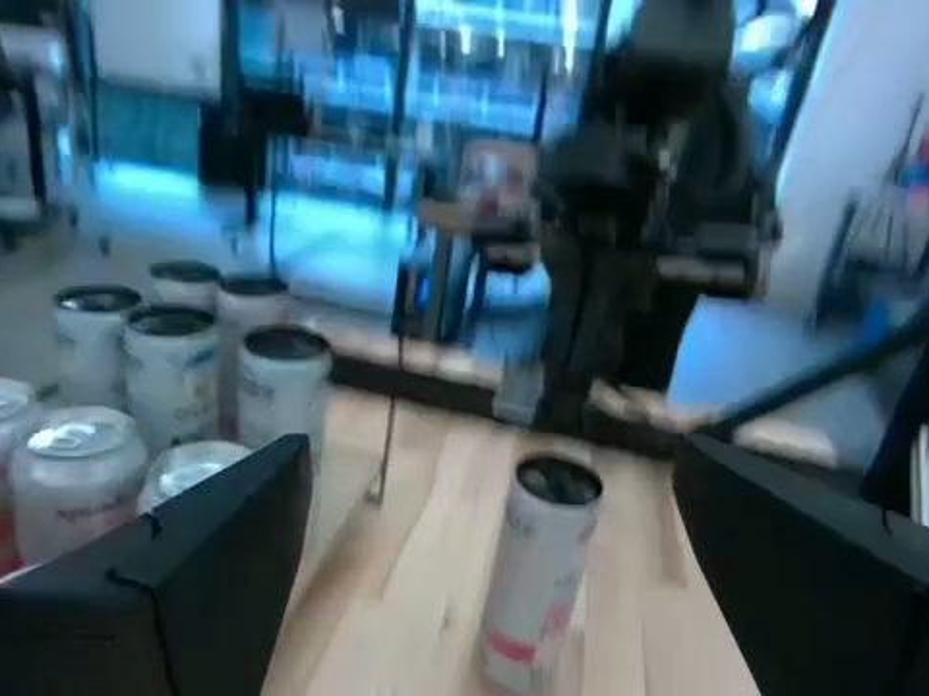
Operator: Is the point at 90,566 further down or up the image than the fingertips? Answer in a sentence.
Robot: The point at 90,566 is further down in the image.
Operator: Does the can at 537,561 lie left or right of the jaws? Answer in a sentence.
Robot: The answer is right.
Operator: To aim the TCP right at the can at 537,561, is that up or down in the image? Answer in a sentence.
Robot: I'd say down.
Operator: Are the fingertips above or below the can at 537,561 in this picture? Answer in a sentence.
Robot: In the picture, the fingertips are above the can at 537,561.
